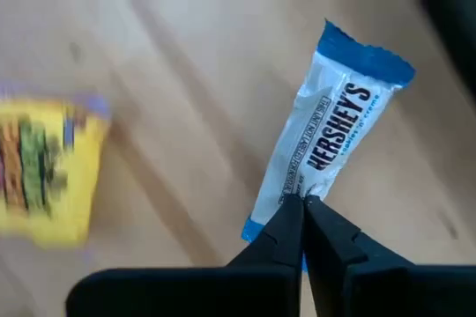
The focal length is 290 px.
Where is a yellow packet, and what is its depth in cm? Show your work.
Pixel: (48, 135)
Edges: (49, 99), (49, 246)
Apparent size = 246 − 99 = 147 px
Real size ≈ 6.1 cm
Distance = focal length × real size / apparent size = 290 × 6.1 / 147 = 12.0 cm
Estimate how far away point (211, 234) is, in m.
0.132
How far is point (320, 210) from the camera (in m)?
0.090
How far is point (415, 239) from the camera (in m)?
0.120
